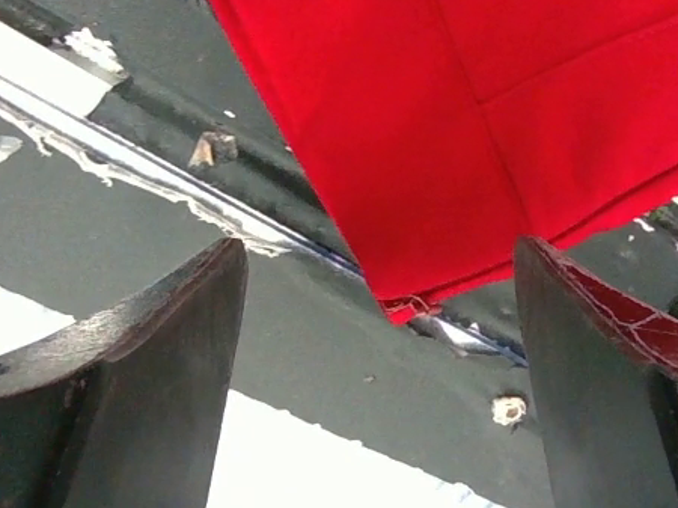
Operator: How far forward must the end effector still travel before its fingertips draw level with the red garment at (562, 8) in cm? Use a full sentence.
Robot: The fingertips would draw level with the red garment after a forward move of 5.2 centimeters.
Operator: What side-to-side motion aligns the claw with the red garment in cm? Use a full sentence.
Robot: Taken left-right from the claw, the red garment is located 4.6 centimeters right.
